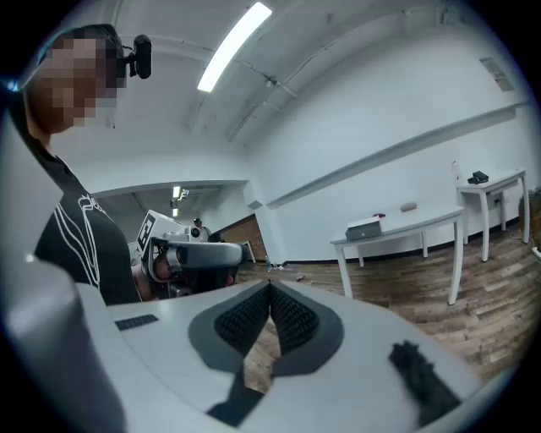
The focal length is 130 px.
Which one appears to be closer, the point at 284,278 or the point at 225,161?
the point at 284,278

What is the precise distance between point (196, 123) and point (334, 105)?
8.006ft

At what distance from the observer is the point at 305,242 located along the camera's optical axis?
2.37 metres

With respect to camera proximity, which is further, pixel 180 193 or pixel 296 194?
pixel 180 193

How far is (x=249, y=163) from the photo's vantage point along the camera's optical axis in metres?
2.82

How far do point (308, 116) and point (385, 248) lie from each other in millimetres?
2323

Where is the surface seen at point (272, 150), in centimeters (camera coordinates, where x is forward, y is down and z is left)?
(231.9, -128.4, -3.0)

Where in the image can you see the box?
[365, 228]

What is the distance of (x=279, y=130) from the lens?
212.7cm

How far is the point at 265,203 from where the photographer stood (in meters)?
2.72

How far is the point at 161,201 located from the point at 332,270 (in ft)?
17.62

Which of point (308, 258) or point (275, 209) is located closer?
point (308, 258)

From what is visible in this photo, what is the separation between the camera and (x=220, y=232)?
16.021ft

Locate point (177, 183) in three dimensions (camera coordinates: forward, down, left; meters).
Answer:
(1.820, -0.550, 1.554)

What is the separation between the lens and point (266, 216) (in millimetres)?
2716

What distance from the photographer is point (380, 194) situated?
4.594ft

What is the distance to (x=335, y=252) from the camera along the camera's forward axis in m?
2.00

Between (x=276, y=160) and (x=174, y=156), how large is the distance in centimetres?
185.9
